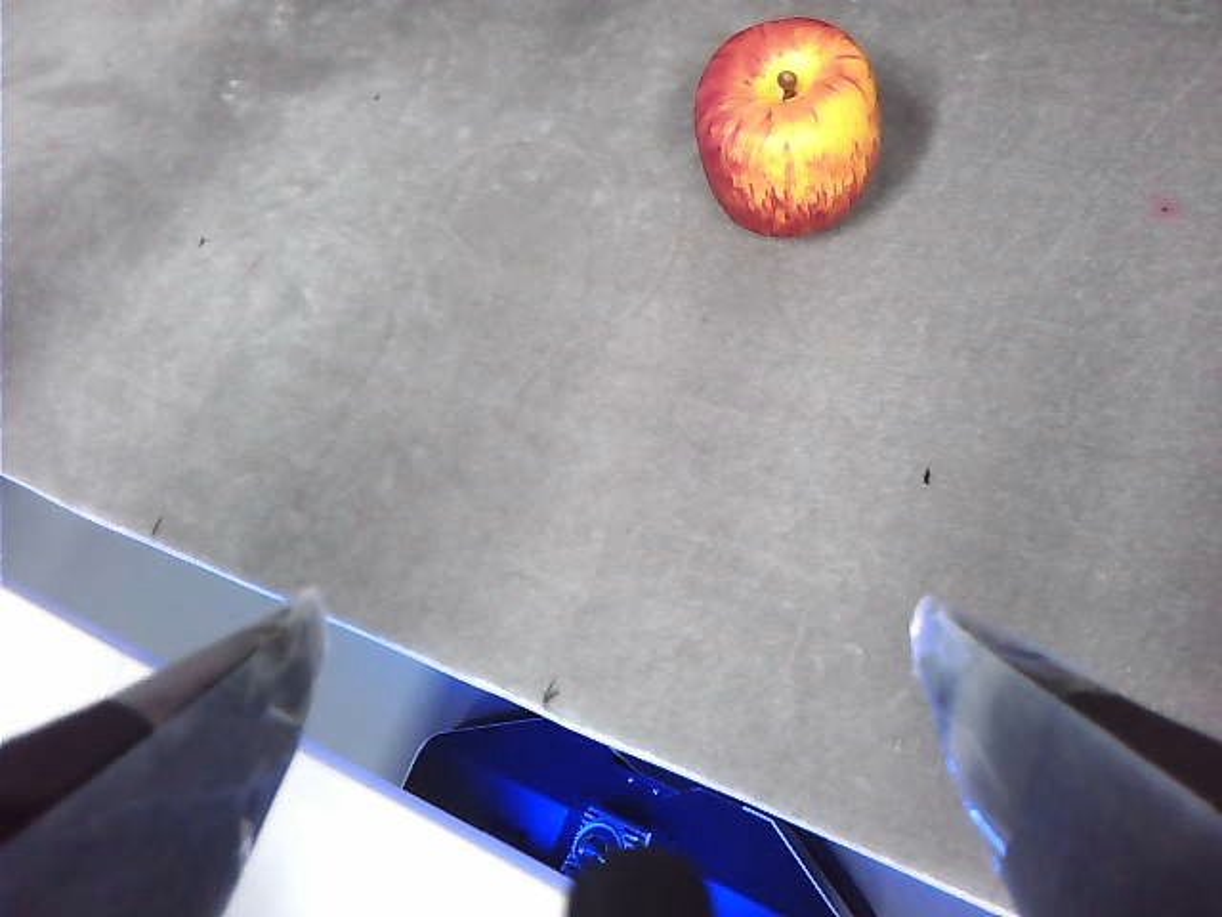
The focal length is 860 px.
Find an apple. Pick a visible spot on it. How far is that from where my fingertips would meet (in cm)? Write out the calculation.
Where the fingertips would meet: pixel (625, 621), depth ~ 13.4 cm
Apple: pixel (787, 123), depth ~ 30.4 cm
Ahead = object depth - fingertip depth = 30.4 - 13.4 = 17.0 cm
Right of the fingertips ~ 5.7 cm
Down from the fingertips ~ -14.3 cm
Straight-line distance = sqrt(ahead**2 + right**2 + down**2) = sqrt(17.0**2 + 5.7**2 + (-14.3)**2) = 22.9 cm
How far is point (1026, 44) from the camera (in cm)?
35.7
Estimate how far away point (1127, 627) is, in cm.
28.0
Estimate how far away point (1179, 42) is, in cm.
33.6
